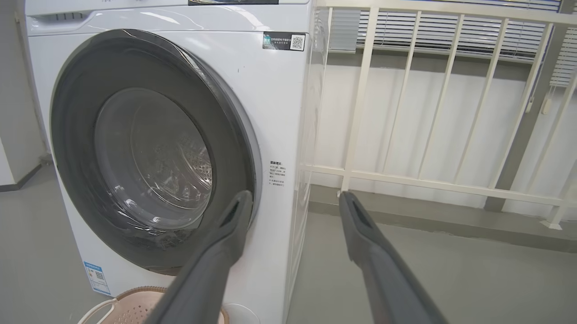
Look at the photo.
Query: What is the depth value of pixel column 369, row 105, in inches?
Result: Approximately 48.6in.
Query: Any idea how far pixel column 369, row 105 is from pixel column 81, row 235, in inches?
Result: Looks like 52.4in.
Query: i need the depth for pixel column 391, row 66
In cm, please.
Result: Depth: 115.5cm.
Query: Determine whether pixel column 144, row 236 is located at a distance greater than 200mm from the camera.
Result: Yep
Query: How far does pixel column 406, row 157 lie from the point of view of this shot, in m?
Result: Around 1.279m.
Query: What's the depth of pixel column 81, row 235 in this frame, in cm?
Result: It's about 57.6cm away.
